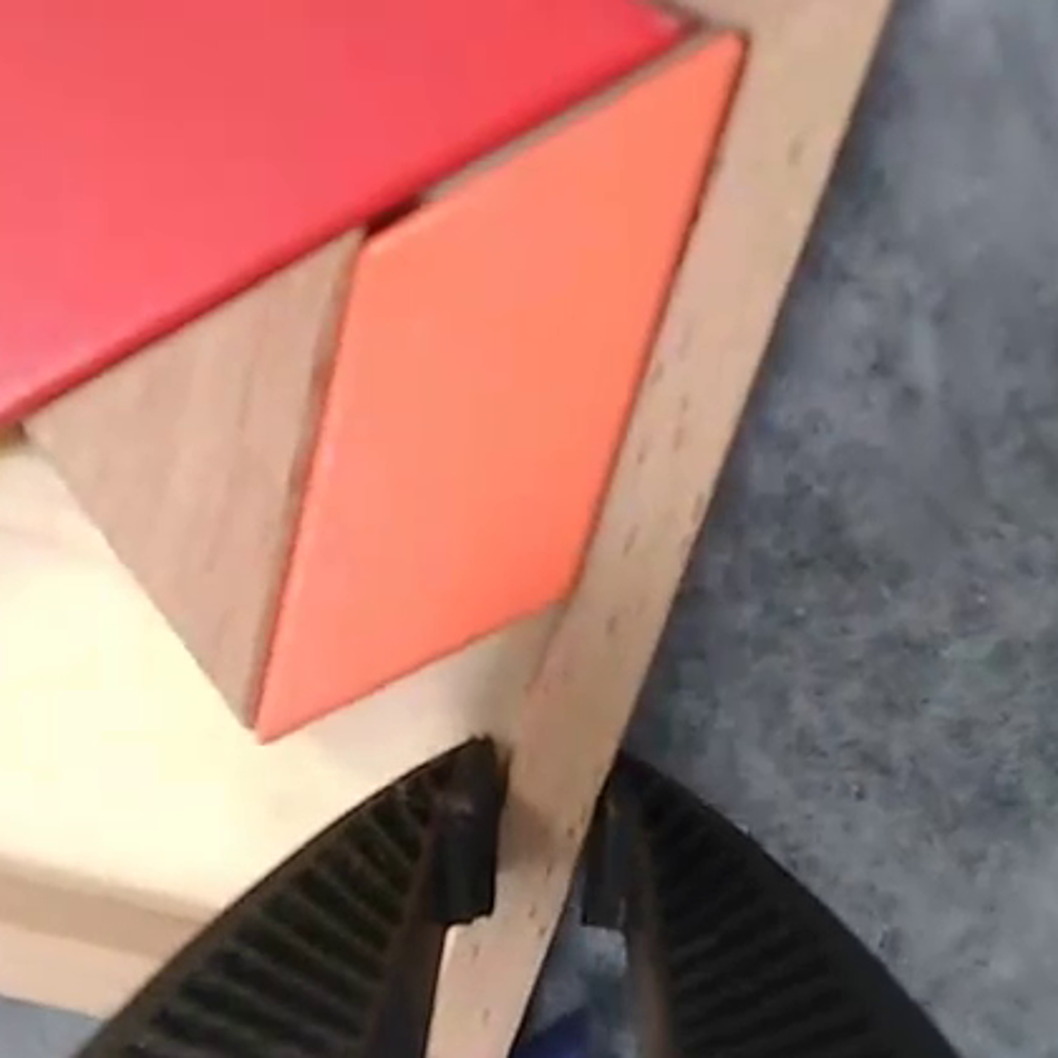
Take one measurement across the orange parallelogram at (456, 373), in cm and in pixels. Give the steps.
True span ≈ 2.5 cm
Opposite edges: (340, 336), (623, 428)
Span in pixels = √((623 - 340)² + (428 - 336)²) = 298 px
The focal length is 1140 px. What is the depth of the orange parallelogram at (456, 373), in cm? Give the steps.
Distance from the camera = focal length × true span / span in pixels = 1140 × 2.5 / 298 = 9.6 cm
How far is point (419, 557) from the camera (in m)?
0.101
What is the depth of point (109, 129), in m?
0.087
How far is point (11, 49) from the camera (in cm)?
8.6
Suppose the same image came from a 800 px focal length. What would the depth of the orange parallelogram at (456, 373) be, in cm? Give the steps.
Distance from the camera = focal length × true span / span in pixels = 800 × 2.5 / 298 = 6.7 cm
